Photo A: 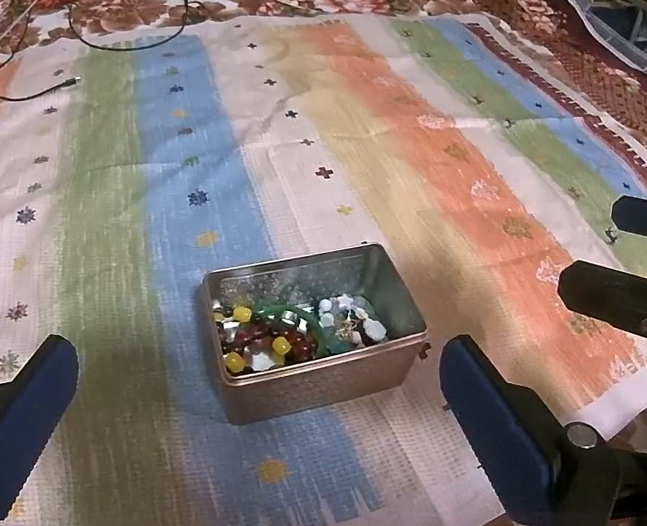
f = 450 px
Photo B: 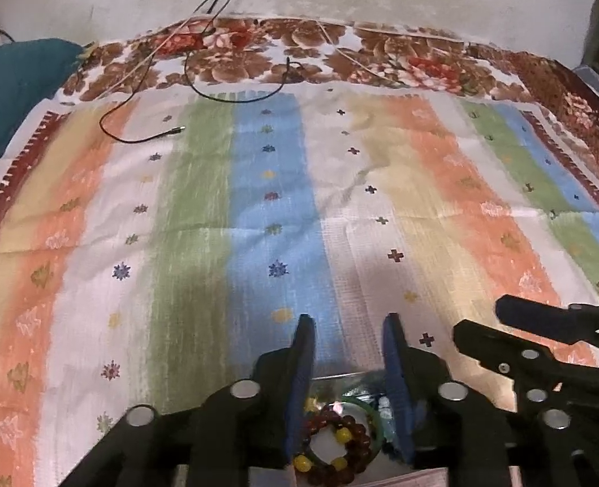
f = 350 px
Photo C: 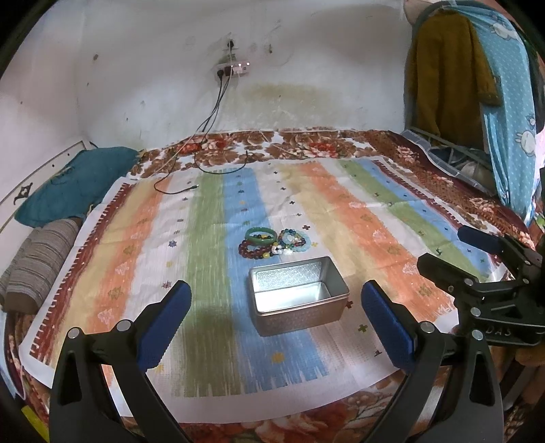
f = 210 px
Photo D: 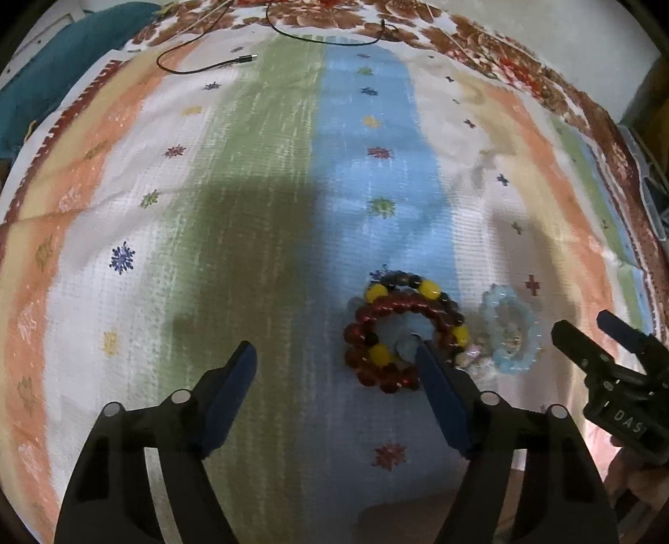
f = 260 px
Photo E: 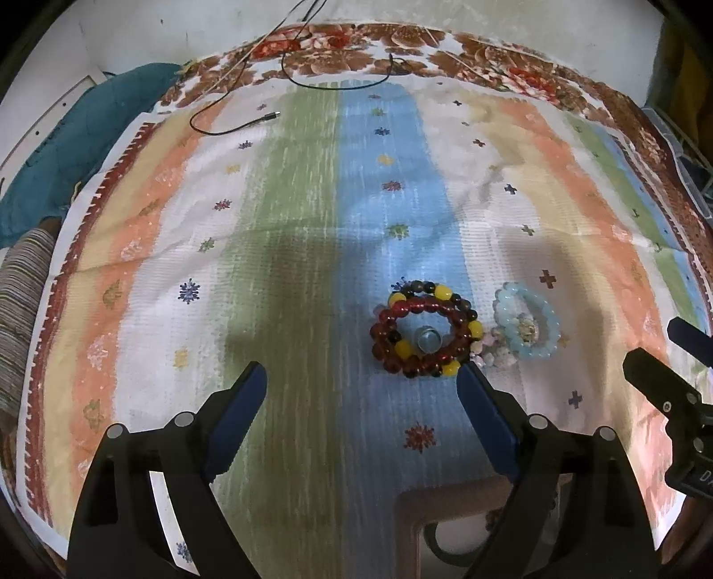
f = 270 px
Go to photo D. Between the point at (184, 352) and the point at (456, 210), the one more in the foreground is the point at (184, 352).
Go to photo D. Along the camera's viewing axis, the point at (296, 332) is fifteen centimetres out.
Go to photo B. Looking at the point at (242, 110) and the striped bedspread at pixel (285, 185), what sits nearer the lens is the striped bedspread at pixel (285, 185).
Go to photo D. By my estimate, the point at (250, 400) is thirteen centimetres from the camera.
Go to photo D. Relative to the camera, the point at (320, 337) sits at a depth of fifteen centimetres.
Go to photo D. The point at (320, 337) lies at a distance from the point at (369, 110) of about twenty-three centimetres.
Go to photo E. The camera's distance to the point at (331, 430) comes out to seventeen centimetres.
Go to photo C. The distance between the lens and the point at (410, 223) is fifty-three centimetres.
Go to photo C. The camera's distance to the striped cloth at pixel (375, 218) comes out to fifty-five centimetres.
